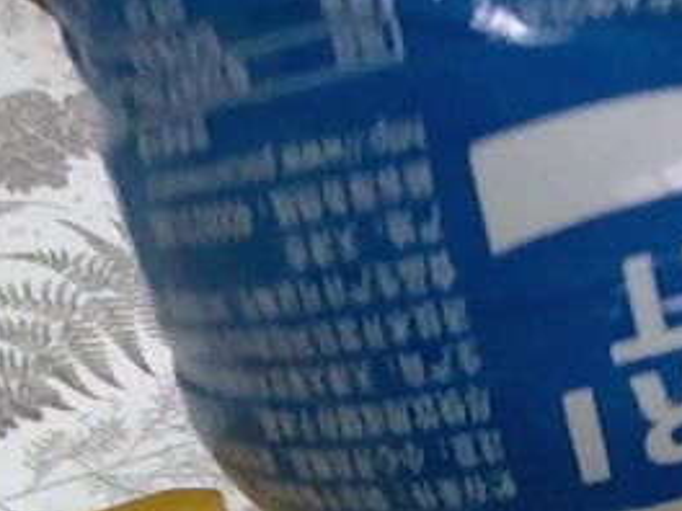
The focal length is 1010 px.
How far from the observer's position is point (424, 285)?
0.181 ft

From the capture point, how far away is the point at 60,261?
54.3 centimetres

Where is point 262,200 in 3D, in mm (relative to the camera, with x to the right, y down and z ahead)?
(-4, -3, 58)

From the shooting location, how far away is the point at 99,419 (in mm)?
482

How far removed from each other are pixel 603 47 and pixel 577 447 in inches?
0.87

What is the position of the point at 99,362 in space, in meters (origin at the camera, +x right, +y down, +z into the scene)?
(-0.112, 0.049, 0.506)

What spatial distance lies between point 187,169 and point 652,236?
27 millimetres

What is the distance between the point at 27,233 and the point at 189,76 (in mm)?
515

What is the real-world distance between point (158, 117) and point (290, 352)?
0.052ft

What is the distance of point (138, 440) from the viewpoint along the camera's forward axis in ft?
1.579

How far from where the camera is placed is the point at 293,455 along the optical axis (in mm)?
64

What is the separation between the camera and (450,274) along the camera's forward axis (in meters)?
0.055

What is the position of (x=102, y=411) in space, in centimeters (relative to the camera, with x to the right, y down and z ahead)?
(-10.6, 7.0, 48.5)

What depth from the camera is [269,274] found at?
0.195 feet

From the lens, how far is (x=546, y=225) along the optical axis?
2.09 inches

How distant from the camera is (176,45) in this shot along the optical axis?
0.057 m
